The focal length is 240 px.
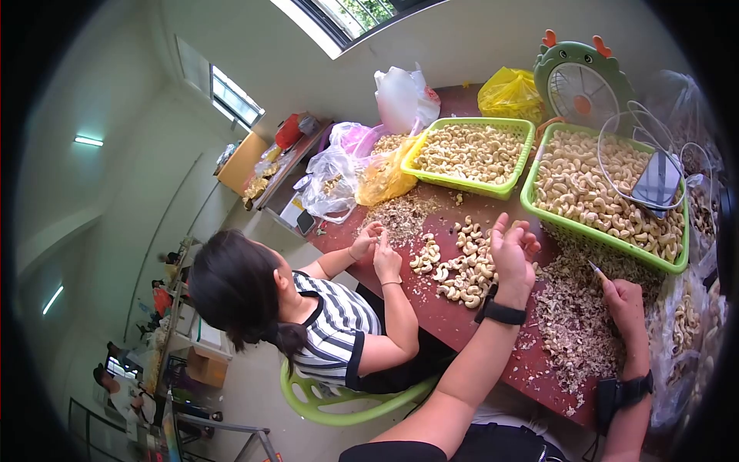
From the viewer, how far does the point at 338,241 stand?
76.2cm

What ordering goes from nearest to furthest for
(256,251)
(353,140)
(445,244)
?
(256,251)
(445,244)
(353,140)

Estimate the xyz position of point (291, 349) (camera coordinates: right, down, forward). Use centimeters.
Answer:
(-15.1, 19.2, 37.5)

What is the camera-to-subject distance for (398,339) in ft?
1.43

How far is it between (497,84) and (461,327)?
0.68 m

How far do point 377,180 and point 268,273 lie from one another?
1.532 feet

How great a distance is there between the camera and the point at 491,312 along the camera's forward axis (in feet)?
0.97

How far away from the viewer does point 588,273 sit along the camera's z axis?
0.27 metres

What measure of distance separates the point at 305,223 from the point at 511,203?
0.81m

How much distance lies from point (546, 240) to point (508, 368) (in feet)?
0.81

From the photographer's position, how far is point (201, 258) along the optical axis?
30.9cm

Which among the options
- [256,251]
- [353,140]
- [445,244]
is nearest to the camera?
[256,251]

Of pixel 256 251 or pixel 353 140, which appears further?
pixel 353 140

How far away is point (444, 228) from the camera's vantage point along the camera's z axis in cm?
53.5

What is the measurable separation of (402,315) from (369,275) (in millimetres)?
190

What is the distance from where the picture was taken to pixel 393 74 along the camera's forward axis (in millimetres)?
741

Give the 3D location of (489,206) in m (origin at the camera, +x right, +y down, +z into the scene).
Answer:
(0.259, -0.083, 0.494)

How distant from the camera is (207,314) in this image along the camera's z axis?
306 millimetres

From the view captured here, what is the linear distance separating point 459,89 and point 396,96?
12.01 inches

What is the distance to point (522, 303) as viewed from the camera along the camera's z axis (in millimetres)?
276

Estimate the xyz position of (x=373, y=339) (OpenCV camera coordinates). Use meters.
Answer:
(-0.005, 0.192, 0.441)

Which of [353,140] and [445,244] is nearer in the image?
[445,244]
